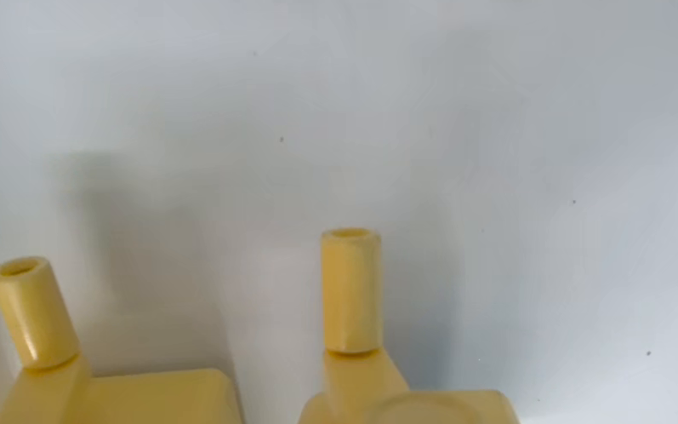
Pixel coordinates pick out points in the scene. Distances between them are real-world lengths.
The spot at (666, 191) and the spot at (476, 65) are six centimetres apart.
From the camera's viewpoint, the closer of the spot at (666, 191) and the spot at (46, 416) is the spot at (46, 416).
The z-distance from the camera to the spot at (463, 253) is fourteen centimetres.
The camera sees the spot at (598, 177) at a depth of fourteen centimetres.
